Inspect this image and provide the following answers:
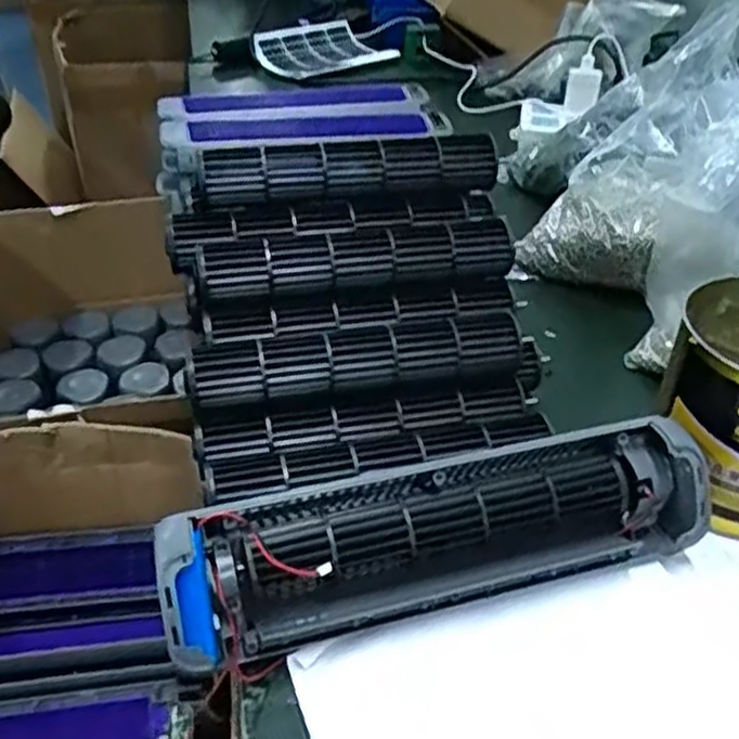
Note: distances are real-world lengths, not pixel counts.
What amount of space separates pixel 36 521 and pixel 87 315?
41.8cm

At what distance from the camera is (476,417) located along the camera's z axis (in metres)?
0.529

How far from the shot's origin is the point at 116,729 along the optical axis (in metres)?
0.715

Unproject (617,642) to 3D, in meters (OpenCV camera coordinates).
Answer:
(0.135, 0.149, 0.430)

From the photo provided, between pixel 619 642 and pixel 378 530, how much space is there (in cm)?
14.5

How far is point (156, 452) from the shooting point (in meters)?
0.828

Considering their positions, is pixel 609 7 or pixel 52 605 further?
pixel 609 7

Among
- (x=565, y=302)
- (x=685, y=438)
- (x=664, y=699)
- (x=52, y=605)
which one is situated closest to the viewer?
(x=664, y=699)

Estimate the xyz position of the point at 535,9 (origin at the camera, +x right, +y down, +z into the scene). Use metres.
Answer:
(0.222, -0.481, 1.050)

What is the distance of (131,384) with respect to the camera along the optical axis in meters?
1.085

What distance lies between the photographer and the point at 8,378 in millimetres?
1061

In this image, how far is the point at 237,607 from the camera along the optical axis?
0.416m

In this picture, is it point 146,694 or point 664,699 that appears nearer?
point 664,699

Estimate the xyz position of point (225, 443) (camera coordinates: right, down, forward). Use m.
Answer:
(-0.091, 0.047, 0.501)

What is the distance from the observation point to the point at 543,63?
0.998 m

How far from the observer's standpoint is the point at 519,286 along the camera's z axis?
71.3 cm

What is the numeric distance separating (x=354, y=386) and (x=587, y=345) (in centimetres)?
22.6

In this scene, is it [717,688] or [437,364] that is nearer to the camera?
[717,688]

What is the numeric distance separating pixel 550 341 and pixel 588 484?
21.9 cm

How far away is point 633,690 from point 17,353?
3.057ft

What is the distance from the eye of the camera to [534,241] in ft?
2.373

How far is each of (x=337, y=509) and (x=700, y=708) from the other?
21.3 centimetres

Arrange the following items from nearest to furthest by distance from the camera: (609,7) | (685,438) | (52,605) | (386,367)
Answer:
(685,438), (386,367), (52,605), (609,7)
